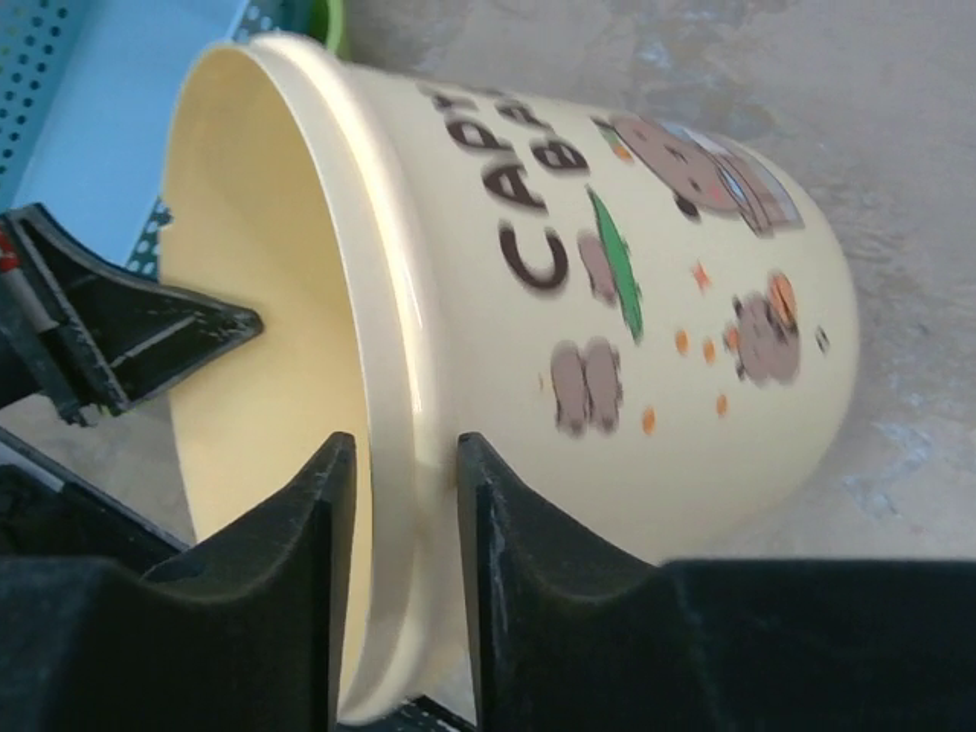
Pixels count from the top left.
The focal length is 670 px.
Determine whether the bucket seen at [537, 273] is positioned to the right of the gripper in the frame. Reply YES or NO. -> YES
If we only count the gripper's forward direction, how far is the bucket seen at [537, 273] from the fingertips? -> Measured along the approach axis, the fingertips are short of the bucket seen at [537, 273] by 1.8 in.
